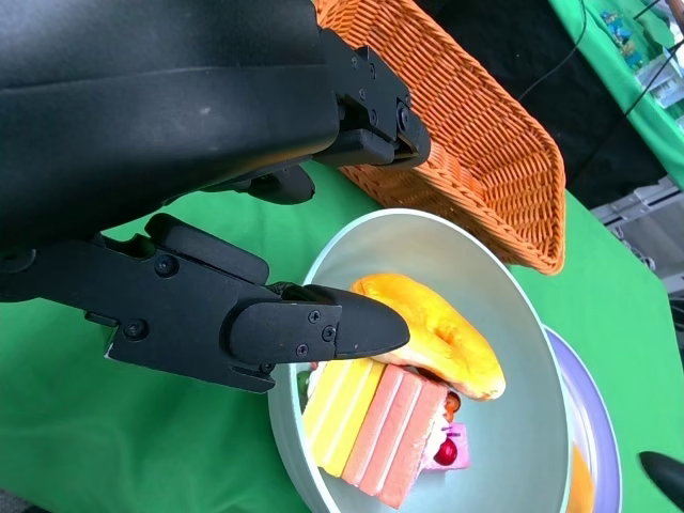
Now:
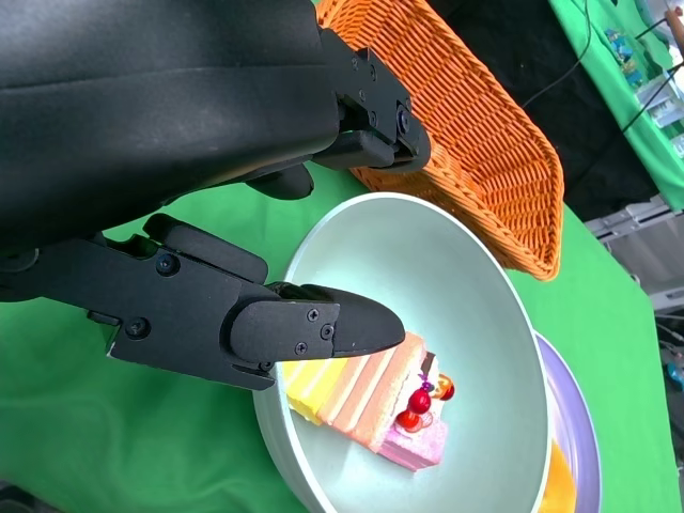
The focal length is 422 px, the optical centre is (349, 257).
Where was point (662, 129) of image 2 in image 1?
[666, 110]
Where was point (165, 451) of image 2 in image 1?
[175, 469]
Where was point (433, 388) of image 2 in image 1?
moved
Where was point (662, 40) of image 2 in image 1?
[661, 17]
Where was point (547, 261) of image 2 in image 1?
[552, 254]
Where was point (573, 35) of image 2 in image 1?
[568, 22]
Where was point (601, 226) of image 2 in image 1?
[609, 211]
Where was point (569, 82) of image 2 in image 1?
[567, 69]
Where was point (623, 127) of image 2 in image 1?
[626, 110]
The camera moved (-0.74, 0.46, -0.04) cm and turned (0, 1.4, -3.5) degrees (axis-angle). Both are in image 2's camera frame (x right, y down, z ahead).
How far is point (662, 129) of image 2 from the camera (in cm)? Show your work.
In image 1: (666, 110)
Lens distortion: small
Corrected for the turn = (666, 110) rotated by (0, -1.4, 3.5) degrees = (658, 132)
Disparity in x = 658 - 662 = -4 px, too small to triangulate
Depth by eye ≈ 88.2 cm
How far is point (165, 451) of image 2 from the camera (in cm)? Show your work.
In image 1: (175, 469)
Lens distortion: small
Corrected for the turn = (175, 469) rotated by (0, -1.4, 3.5) degrees = (150, 460)
Disparity in x = 150 - 165 = -15 px
Pixels from centre = 150 - 349 = -199 px
Depth = (focal length * move right - pixels from centre * move ahead) / disparity = (422 * (-0.74) - (-199) * (-0.04)) / (-15) = (-312.28 - 7.96) / (-15) = -320.24 / (-15) = 21.3 cm
